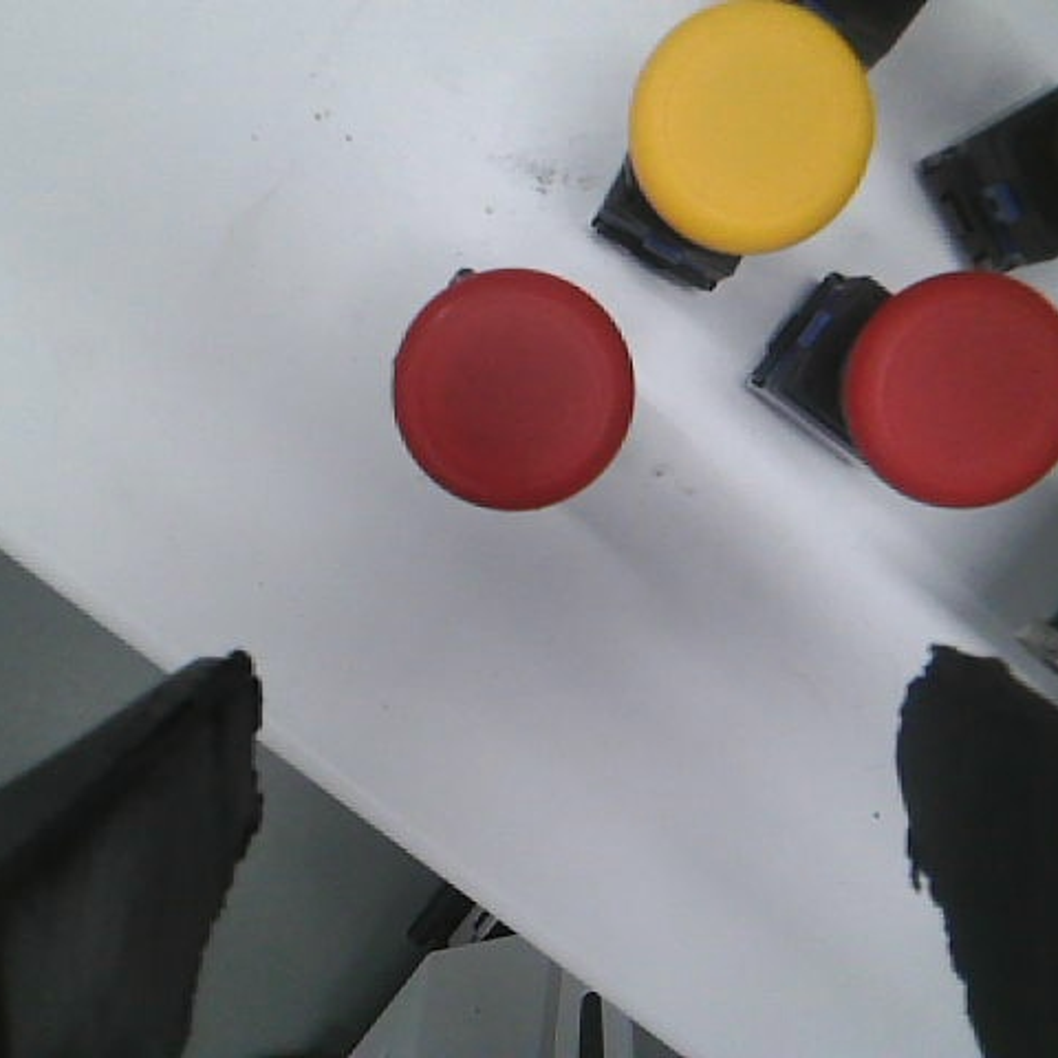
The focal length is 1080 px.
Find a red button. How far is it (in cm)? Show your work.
Position in the image: (514, 384)
Endpoints: (395, 389), (633, 389)
Size in pixels = 633 - 395 = 238 px
Physical size ≈ 3.7 cm
Depth = focal length · physical size / size in pixels = 1080 · 3.7 / 238 = 16.8 cm
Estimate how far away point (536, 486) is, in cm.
17.1
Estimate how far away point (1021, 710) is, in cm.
9.8
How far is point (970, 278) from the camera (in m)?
0.17
